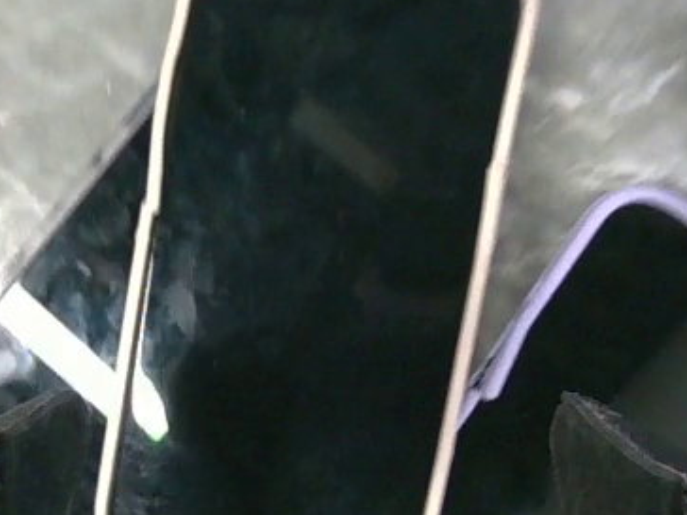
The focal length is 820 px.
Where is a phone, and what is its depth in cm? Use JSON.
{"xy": [353, 23], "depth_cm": 17.4}
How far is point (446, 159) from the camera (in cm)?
17.5
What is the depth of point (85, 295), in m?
0.193
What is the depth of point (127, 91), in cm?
19.8
